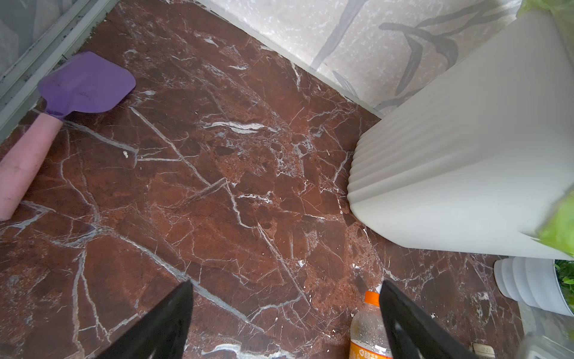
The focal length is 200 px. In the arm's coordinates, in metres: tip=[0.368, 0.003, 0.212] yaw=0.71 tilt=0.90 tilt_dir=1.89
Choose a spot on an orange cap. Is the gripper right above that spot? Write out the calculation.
Orange cap: pixel (371, 296)
Going straight down, the gripper lands at: (217, 271)
Error right in the image: about 0.236 m
Error up in the image: about -0.039 m
Image right, in the arm's axes = (cos(yaw), sin(yaw)) = (cos(0.71), sin(0.71)) = (0.758, 0.652)
Image up, in the arm's axes = (-sin(yaw), cos(yaw)) = (-0.652, 0.758)
Move = error right * image right + error up * image up = 0.236 * (0.758, 0.652) + (-0.039) * (-0.652, 0.758) = (0.204, 0.124) m
Goal = tip + move = (0.368, 0.003) + (0.204, 0.124) = (0.572, 0.127) m
Length of the move = sqrt(0.204^2 + 0.124^2) = 0.239 m
Lined up (within 0.02 m)? 0.239 >= 0.02, so no
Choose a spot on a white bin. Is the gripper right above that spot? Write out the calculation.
White bin: pixel (463, 166)
Going straight down, the gripper lands at: (217, 271)
Error right in the image: about 0.199 m
Error up in the image: about 0.095 m
Image right, in the arm's axes = (cos(yaw), sin(yaw)) = (cos(0.71), sin(0.71)) = (0.758, 0.652)
Image up, in the arm's axes = (-sin(yaw), cos(yaw)) = (-0.652, 0.758)
Move = error right * image right + error up * image up = 0.199 * (0.758, 0.652) + 0.095 * (-0.652, 0.758) = (0.089, 0.202) m
Goal = tip + move = (0.368, 0.003) + (0.089, 0.202) = (0.457, 0.205) m
Length of the move = sqrt(0.089^2 + 0.202^2) = 0.221 m
Lined up (within 0.02 m)? 0.221 >= 0.02, so no
